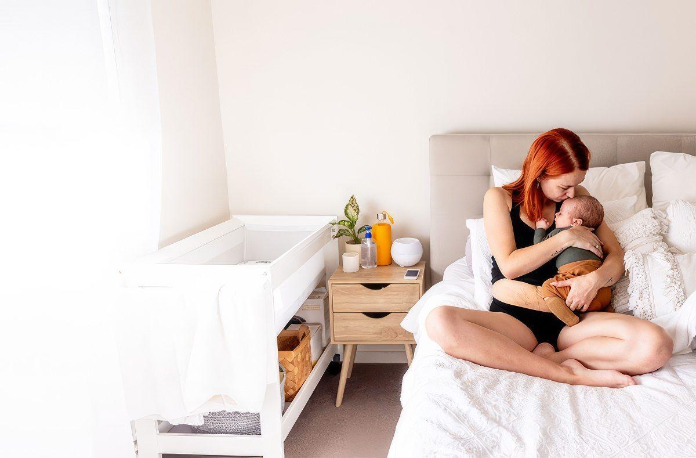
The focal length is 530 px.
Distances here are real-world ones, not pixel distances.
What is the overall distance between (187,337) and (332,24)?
5.67ft

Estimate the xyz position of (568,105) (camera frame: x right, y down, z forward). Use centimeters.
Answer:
(107, -60, 254)

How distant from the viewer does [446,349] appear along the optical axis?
63.2 inches

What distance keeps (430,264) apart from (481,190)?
46cm

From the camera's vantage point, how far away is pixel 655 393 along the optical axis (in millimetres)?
1367

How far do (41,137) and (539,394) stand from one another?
4.79 ft

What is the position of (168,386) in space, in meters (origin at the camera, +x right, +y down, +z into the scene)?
(-0.59, 0.51, 1.72)

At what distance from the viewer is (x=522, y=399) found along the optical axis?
1331 mm

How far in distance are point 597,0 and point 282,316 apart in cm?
203

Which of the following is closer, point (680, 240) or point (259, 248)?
point (680, 240)

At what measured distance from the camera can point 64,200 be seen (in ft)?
4.85

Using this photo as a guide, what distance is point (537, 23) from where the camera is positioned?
98.6 inches

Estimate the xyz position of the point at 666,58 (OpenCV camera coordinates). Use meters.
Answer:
(1.48, -0.79, 2.45)

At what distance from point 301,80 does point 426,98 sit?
65 centimetres

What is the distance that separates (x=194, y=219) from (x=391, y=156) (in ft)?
3.38

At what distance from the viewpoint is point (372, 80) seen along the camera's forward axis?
2.66m

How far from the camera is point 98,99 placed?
1.64 meters

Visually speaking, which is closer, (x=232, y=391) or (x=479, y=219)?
(x=232, y=391)

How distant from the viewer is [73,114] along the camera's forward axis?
4.96 ft

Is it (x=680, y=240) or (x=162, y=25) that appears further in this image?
(x=162, y=25)

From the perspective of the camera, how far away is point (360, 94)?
2686 mm
